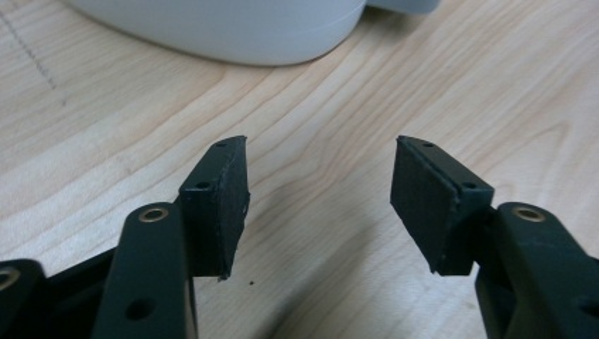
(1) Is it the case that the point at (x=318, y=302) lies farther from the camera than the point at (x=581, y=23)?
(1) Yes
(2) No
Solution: 2
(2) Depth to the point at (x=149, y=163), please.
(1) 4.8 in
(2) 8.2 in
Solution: 1
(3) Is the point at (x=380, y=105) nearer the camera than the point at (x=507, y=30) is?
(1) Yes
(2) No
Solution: 1
